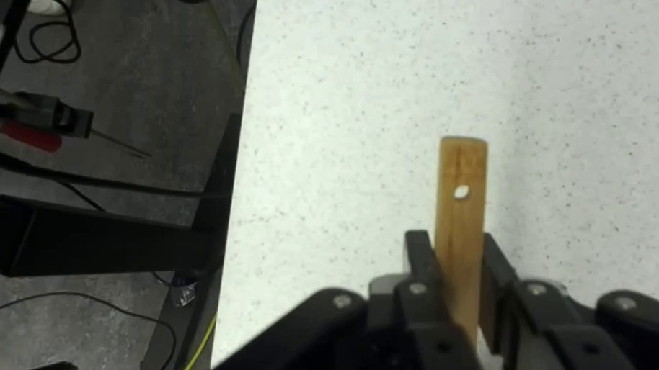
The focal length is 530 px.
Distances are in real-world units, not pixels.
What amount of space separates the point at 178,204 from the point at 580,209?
1.009 metres

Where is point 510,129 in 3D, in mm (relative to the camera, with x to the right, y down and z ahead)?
(107, -32, 309)

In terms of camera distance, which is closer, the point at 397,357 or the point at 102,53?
the point at 397,357

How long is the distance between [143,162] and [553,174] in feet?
3.493

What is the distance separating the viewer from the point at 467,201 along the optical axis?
0.479ft

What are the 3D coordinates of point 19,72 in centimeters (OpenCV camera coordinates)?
(-73.0, -26.6, 128.1)

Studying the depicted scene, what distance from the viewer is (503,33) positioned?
1.044 feet

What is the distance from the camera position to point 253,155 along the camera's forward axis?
1.052 feet

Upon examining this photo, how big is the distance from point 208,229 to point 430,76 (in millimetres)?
844

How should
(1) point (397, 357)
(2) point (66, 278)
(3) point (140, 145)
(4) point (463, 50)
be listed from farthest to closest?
(3) point (140, 145) > (2) point (66, 278) > (4) point (463, 50) > (1) point (397, 357)

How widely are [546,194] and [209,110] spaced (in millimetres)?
1011

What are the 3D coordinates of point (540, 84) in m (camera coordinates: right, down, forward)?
(0.125, -0.060, 0.311)

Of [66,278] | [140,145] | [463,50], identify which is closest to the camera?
[463,50]

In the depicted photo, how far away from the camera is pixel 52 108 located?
0.382 meters

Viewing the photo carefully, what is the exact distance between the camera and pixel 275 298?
0.305 metres

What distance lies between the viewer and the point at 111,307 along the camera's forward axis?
1.115 meters

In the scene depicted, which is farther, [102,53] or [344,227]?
[102,53]

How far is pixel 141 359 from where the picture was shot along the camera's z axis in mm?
1093

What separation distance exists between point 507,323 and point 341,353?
44 mm

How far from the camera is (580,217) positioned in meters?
0.297

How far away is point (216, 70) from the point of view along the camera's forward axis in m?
1.228

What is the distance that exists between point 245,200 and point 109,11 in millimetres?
1154
